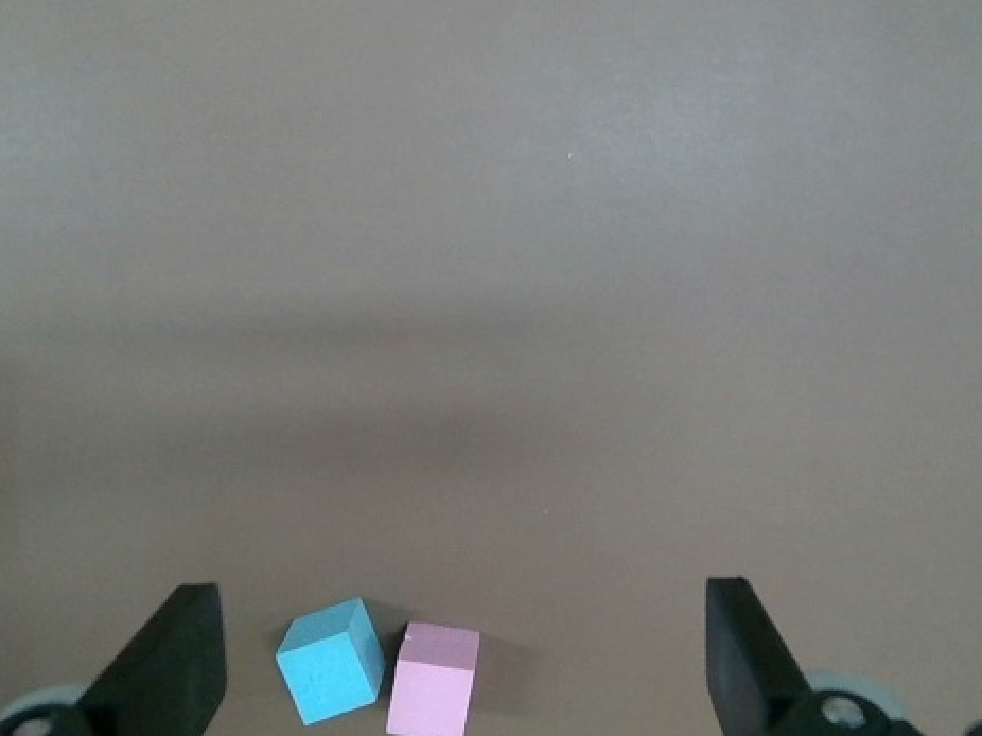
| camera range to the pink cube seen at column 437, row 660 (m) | 0.621 |
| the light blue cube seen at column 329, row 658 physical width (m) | 0.074 |
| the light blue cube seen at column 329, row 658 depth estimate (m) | 0.612 |
